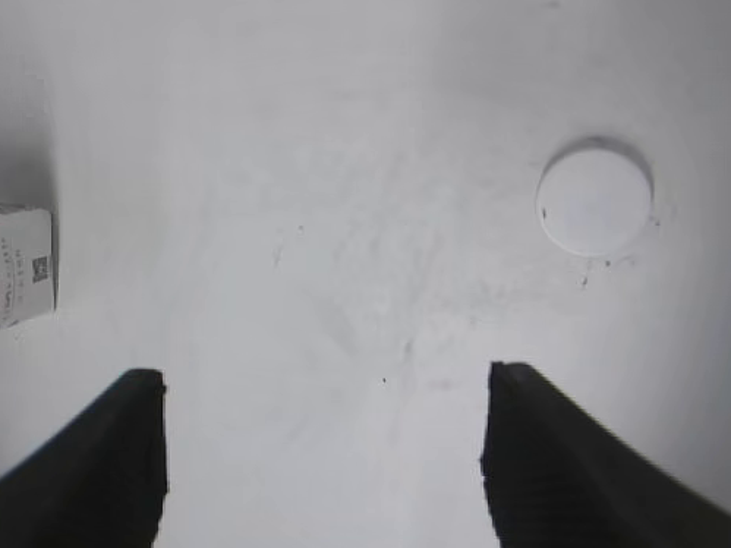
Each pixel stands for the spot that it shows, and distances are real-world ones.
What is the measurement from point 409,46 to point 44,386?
0.800 ft

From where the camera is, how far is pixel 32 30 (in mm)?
304

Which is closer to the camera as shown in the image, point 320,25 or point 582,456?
point 582,456

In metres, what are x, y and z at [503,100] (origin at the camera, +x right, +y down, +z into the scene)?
(0.048, -0.060, 0.252)

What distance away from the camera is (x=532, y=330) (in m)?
0.270

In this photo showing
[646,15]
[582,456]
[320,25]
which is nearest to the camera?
[582,456]

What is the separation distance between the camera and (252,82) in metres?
0.279

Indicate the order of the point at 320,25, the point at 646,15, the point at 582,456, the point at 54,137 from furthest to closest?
the point at 54,137 > the point at 320,25 > the point at 646,15 > the point at 582,456

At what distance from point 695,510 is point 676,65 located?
0.191 meters

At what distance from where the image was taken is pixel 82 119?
0.308m

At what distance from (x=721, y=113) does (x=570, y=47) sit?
0.051 meters

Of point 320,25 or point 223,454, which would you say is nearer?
point 320,25

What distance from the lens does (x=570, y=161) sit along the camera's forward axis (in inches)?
9.77

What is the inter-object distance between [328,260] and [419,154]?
0.185 ft

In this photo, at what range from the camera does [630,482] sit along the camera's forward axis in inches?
3.32

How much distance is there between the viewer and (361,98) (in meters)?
0.268

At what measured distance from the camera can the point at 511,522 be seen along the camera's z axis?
0.109 metres

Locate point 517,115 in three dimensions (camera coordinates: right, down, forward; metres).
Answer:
(0.053, -0.055, 0.252)

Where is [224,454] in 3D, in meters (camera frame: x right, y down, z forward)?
(-0.065, 0.083, 0.330)

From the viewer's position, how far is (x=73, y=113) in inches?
12.15

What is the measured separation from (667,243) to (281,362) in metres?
0.157

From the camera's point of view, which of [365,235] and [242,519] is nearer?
[365,235]

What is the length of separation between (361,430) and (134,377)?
0.664 ft
